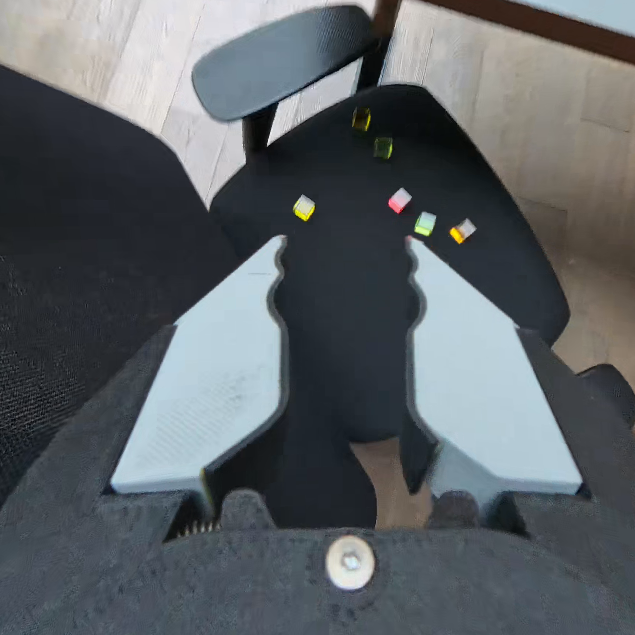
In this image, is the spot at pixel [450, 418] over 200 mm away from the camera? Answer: No.
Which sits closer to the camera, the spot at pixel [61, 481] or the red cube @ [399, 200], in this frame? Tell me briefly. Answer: The spot at pixel [61, 481], I think.
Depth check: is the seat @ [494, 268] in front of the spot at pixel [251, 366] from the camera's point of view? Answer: No.
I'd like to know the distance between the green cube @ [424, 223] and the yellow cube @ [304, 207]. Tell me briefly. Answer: Approximately 189 mm.
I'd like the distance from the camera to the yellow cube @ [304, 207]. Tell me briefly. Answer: Looks like 620 mm.
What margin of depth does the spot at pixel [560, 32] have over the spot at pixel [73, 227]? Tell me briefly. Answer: About 84 mm.
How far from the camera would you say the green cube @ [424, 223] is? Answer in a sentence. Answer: It's about 618 mm away.
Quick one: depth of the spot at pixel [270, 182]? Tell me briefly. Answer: Maybe 631 mm.
